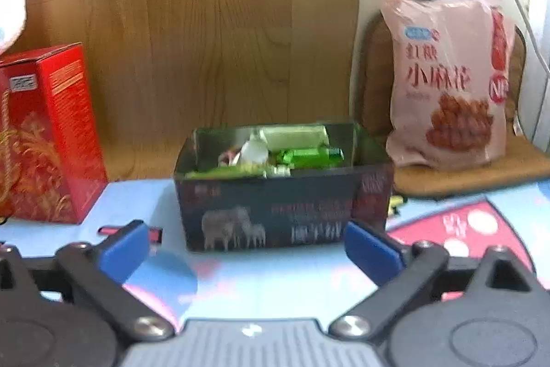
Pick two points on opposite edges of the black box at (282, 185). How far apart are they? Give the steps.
Physical size ~ 19.8 cm
Edge pixels: (176, 191), (392, 180)
Size in pixels = sqrt((392 - 176)**2 + (191 - 180)**2) = 216 px
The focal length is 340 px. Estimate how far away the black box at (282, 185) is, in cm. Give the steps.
Distance = focal length * physical size / size in pixels = 340 * 19.8 / 216 = 31.2 cm
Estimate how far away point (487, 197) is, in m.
0.364
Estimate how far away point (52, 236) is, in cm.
33.8
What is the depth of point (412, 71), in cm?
40.6
